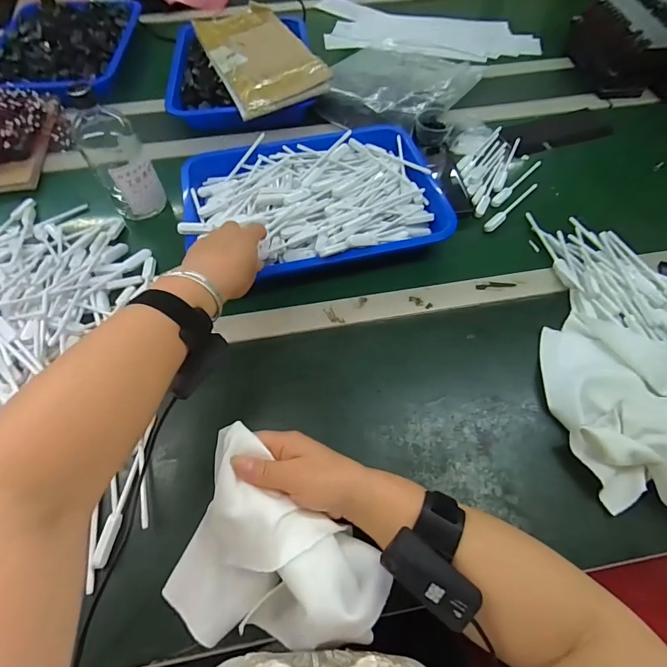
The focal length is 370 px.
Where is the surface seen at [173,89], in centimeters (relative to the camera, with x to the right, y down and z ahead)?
(-28.6, -43.6, 67.0)

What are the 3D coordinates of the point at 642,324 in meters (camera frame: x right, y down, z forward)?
(0.375, -0.011, 0.455)

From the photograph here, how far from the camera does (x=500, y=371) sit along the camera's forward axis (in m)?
0.442

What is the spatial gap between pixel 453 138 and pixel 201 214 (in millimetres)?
449

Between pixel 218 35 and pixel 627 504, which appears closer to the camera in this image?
pixel 627 504

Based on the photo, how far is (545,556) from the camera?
28.9 centimetres

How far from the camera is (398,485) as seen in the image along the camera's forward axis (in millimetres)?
323

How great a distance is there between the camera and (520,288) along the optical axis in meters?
0.504

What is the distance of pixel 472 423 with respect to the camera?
41.1 centimetres

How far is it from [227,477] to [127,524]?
0.138 meters

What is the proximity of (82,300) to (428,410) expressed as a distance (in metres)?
0.437

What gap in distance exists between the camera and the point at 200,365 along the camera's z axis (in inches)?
14.01

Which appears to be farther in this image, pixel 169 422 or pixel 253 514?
pixel 169 422

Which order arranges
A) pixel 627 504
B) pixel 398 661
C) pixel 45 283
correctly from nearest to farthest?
pixel 398 661 → pixel 627 504 → pixel 45 283

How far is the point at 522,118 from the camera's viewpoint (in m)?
0.713

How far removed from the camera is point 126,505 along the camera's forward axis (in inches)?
14.43

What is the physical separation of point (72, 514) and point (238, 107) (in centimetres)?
63.5

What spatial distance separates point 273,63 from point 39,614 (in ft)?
2.608

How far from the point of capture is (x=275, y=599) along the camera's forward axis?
32.8 cm

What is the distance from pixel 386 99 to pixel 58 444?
71.0cm

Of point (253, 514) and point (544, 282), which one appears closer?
point (253, 514)

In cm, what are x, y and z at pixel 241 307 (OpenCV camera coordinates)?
(-12.9, -3.6, 52.3)

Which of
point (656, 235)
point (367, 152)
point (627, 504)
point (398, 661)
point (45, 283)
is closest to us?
point (398, 661)
